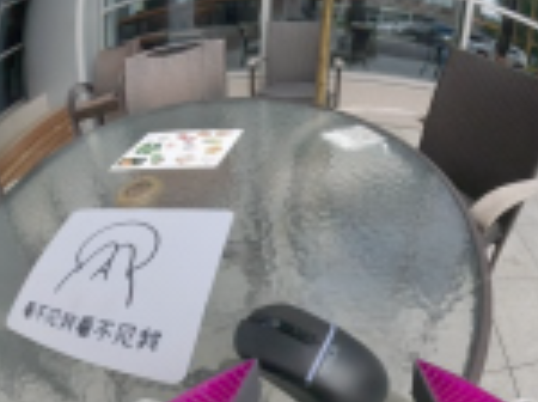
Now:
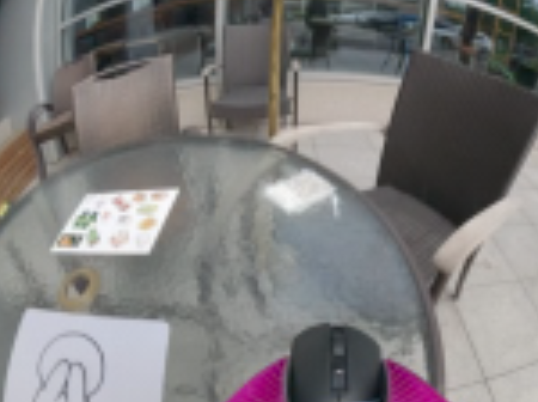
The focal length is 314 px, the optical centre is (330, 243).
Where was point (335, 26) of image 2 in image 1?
[374, 31]
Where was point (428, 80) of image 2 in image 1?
[464, 73]
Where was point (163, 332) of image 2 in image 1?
[226, 219]
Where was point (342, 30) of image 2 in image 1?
[381, 35]
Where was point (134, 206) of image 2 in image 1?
[199, 139]
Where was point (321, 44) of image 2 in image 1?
[360, 49]
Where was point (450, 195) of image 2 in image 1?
[481, 175]
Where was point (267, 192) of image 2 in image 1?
[323, 136]
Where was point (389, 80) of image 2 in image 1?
[425, 84]
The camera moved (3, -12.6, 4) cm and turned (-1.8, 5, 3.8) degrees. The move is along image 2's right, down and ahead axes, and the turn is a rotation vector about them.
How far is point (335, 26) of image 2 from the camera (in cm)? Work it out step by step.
Same point in image 1: (374, 31)
Lens distortion: too large to triangulate
Estimated depth: about 238.0 cm
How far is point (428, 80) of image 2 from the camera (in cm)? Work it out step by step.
Same point in image 1: (464, 73)
Lens distortion: too large to triangulate
Estimated depth: about 92.6 cm
